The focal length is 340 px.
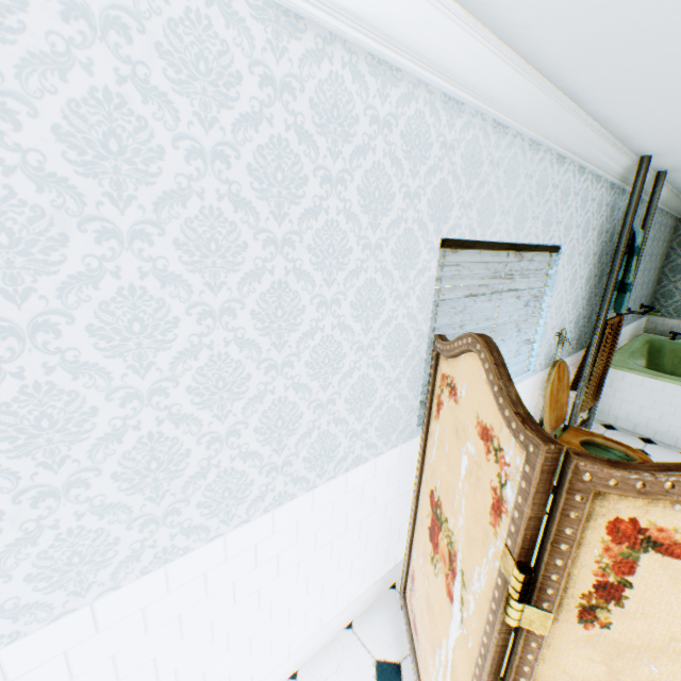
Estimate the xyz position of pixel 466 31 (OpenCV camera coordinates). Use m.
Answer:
(0.50, -1.23, 1.36)

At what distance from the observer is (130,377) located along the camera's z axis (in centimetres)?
99

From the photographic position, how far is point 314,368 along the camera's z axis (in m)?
1.45

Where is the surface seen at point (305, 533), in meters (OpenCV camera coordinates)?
(-0.17, 0.95, 1.68)

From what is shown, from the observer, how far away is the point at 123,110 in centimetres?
83

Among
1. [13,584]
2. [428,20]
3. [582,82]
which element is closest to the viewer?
[13,584]

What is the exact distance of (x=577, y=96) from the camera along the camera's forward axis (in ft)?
6.64

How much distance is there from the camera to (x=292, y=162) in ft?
3.76

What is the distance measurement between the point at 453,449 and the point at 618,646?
28.3 inches

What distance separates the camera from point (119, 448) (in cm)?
102

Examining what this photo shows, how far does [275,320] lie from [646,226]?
473cm

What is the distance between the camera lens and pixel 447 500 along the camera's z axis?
5.03 ft

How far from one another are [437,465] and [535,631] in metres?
0.78

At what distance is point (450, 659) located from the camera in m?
1.41

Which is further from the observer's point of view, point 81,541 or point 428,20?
point 428,20

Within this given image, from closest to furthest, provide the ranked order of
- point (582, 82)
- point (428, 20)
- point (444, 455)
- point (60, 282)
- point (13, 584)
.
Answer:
point (60, 282) < point (13, 584) < point (428, 20) < point (444, 455) < point (582, 82)

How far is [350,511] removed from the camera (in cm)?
188

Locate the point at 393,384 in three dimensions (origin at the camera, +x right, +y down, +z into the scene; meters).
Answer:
(0.28, 0.24, 1.84)

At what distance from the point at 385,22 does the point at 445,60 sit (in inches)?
14.2

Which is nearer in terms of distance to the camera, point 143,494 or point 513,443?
point 513,443

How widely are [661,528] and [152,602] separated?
157cm

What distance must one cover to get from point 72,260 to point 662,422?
6116 mm

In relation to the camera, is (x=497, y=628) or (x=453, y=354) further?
(x=453, y=354)
